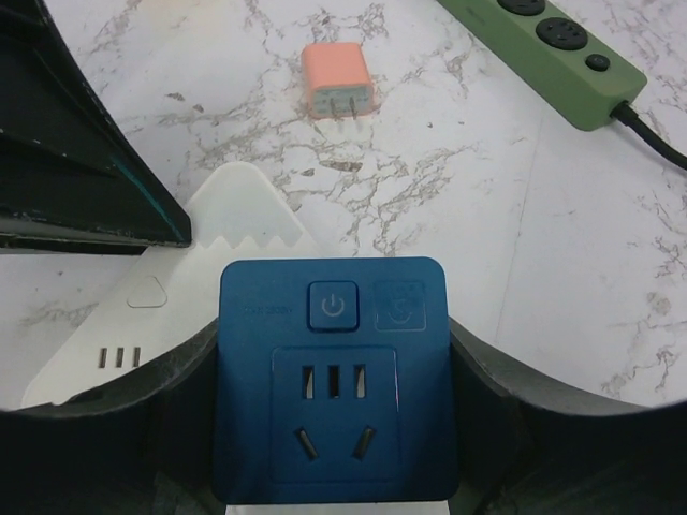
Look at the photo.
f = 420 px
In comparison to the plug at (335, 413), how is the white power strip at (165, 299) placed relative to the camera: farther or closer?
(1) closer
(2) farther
(2) farther
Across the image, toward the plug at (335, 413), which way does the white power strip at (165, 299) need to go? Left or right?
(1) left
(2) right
(2) right
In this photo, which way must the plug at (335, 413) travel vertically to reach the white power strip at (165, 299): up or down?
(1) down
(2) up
(2) up
